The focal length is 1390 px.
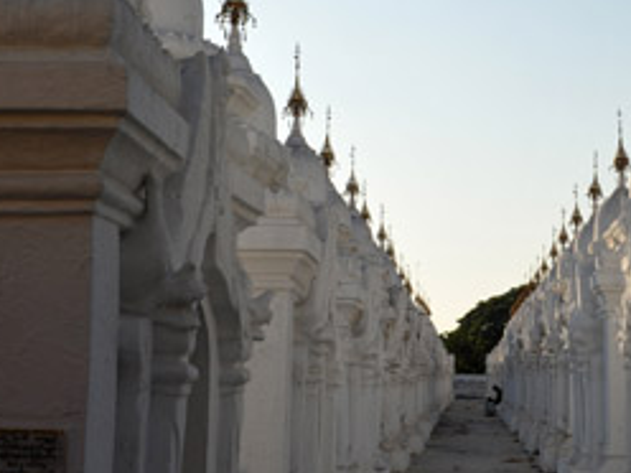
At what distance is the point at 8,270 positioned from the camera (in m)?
5.60

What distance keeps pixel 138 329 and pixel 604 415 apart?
40.5ft

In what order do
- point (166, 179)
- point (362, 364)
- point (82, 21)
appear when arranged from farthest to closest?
point (362, 364)
point (166, 179)
point (82, 21)

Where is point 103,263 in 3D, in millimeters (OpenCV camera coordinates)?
(-846, 108, 5678)

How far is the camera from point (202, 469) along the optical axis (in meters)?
7.96

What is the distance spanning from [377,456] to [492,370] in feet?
136

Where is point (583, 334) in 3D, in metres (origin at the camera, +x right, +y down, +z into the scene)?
(3.72, 1.36, 18.99)

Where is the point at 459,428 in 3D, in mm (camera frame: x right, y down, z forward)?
(4672, 6256, 44839)

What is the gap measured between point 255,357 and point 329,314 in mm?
2339

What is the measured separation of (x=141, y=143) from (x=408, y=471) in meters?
21.3

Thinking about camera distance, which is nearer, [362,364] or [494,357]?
[362,364]

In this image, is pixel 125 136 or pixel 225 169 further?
pixel 225 169

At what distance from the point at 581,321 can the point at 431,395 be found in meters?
24.9

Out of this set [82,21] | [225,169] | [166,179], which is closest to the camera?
[82,21]

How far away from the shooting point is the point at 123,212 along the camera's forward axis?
5973mm

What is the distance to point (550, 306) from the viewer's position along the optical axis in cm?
2876

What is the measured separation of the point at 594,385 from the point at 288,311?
7338 mm

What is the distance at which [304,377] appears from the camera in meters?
13.3

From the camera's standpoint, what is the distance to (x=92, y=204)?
5563mm

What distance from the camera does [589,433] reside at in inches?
750

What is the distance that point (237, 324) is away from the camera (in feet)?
27.2

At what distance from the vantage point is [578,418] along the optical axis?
68.0ft
